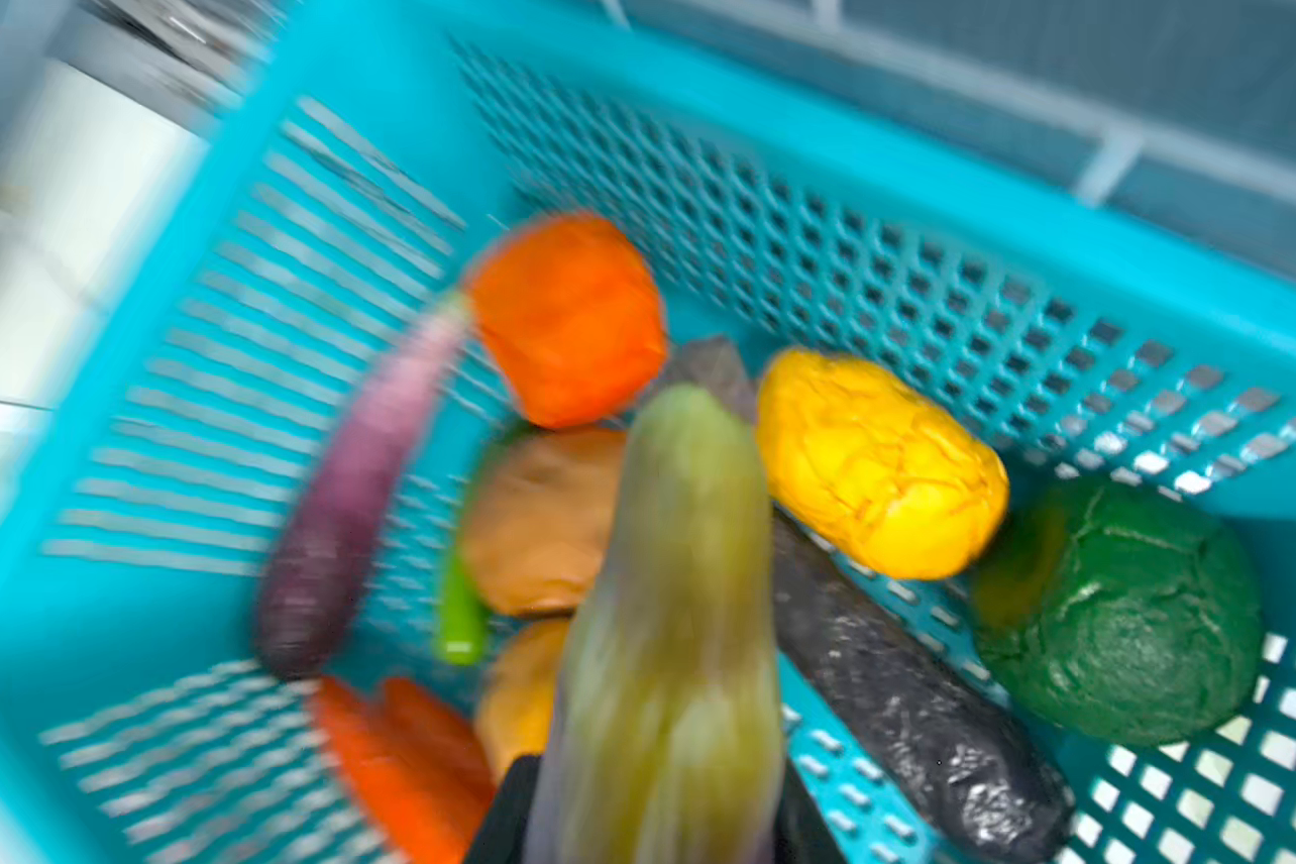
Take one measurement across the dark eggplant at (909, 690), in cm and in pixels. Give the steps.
Physical size ≈ 3.4 cm
Endpoints: (861, 745), (939, 658)
Size in pixels = √((939 − 861)² + (745 − 658)²) = 117 px
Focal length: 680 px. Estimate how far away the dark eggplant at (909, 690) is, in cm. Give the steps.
Distance = focal length × physical size ÷ size in pixels = 680 × 3.4 ÷ 117 = 19.8 cm
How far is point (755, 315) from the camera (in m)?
0.255
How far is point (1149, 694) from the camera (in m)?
0.164
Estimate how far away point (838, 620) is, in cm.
21.2
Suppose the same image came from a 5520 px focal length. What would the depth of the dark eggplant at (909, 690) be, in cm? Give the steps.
Distance = focal length × physical size ÷ size in pixels = 5520 × 3.4 ÷ 117 = 160.4 cm
